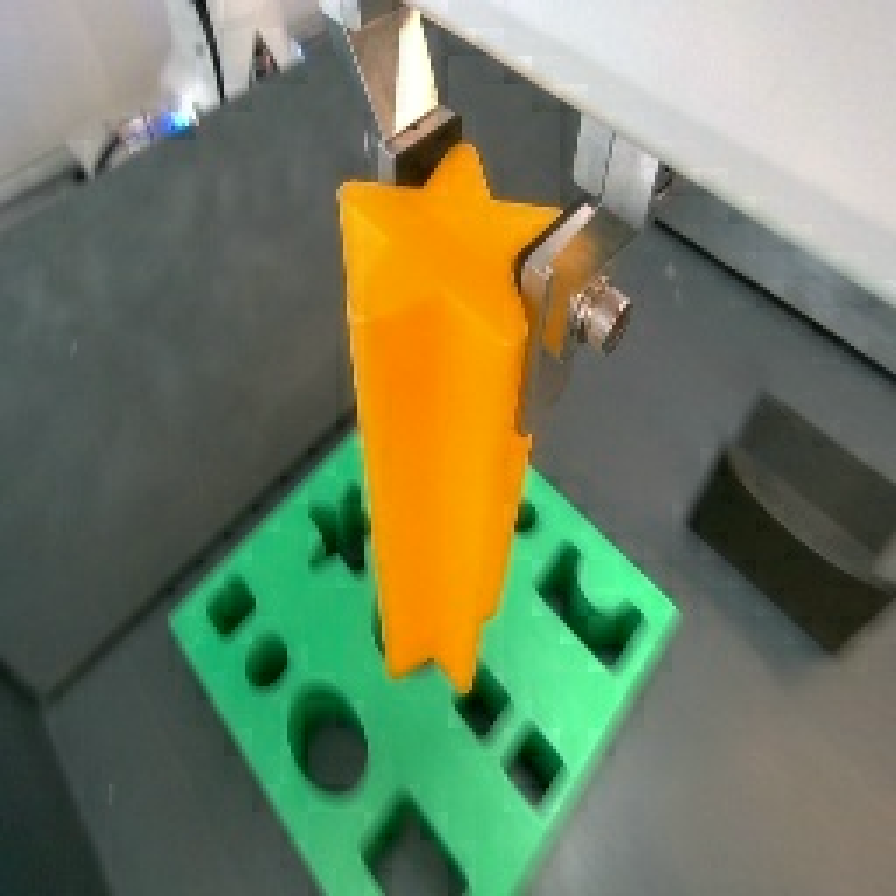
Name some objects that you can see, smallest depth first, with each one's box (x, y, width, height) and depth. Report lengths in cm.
1. green shape sorting board: [172, 434, 504, 462]; 30.0 cm
2. black curved block: [690, 399, 206, 252]; 42.5 cm

